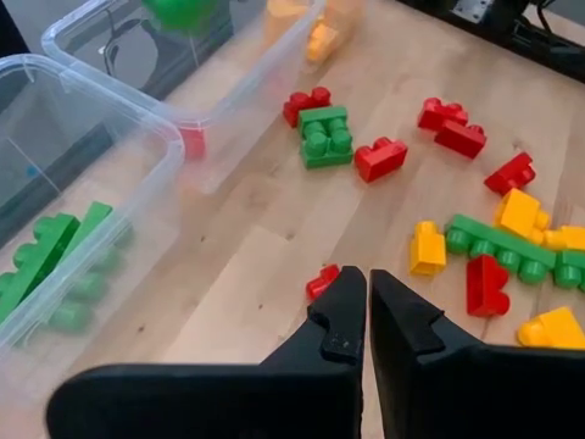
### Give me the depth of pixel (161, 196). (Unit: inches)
roughly 13.8 in

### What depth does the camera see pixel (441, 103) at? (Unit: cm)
roughly 58.6 cm

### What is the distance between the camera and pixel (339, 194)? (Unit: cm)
roughly 49.0 cm

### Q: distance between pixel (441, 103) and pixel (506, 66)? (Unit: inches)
roughly 6.6 in

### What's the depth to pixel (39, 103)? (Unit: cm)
roughly 39.1 cm

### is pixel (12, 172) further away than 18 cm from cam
yes

